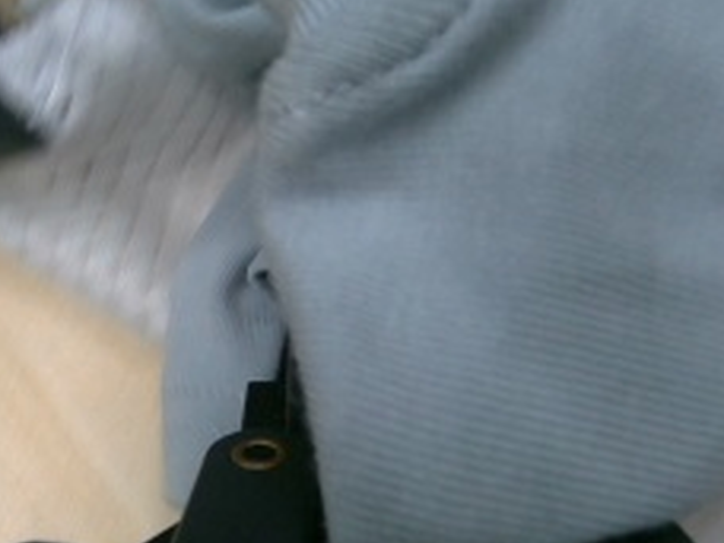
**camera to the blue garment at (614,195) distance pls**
7.5 cm, roughly.

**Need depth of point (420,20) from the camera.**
It's about 7.9 cm away.

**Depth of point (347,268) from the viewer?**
Roughly 7.5 cm from the viewpoint.

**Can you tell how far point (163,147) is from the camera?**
11.4 cm from the camera.

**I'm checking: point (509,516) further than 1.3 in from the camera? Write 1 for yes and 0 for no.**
1

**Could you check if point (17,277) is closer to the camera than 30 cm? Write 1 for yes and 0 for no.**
1

